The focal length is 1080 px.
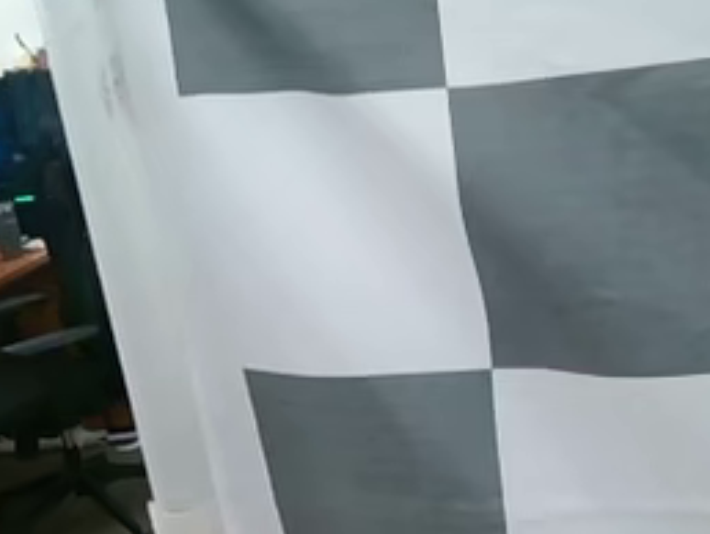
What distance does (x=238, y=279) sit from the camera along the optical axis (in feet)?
2.109

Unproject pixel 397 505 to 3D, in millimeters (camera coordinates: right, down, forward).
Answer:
(26, 146, 642)

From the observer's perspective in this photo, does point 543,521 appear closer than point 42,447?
Yes

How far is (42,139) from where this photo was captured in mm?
3525

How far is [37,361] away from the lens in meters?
3.137

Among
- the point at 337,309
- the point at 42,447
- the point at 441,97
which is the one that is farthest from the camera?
the point at 42,447

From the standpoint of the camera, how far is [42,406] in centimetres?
303.5

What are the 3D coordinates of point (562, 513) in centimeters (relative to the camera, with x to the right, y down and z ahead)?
(12.0, 14.2, 60.3)

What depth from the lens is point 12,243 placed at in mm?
3628

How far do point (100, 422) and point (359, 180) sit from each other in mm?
3084

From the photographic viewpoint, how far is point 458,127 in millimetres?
572

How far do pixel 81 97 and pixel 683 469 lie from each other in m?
0.395

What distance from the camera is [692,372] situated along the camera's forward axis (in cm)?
57.2

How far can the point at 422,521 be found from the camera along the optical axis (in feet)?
2.092

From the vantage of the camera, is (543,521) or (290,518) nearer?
(543,521)

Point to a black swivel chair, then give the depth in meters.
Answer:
(56, 411), 3.061 meters

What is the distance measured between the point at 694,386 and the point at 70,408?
8.896 feet

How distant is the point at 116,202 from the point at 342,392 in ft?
0.565
